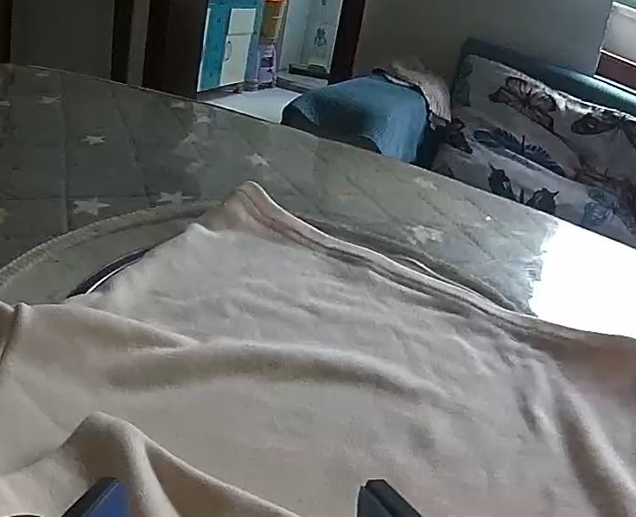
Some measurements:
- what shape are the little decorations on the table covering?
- stars
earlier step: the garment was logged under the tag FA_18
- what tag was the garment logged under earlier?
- FA_18
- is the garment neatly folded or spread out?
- it's spread out loosely with some wrinkles.
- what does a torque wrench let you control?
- how tightly a bolt is turned
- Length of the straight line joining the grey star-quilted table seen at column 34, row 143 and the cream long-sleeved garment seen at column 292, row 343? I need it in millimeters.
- 323 mm
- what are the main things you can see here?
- a cream garment, a table, a sofa with patterned cushions, a doorway
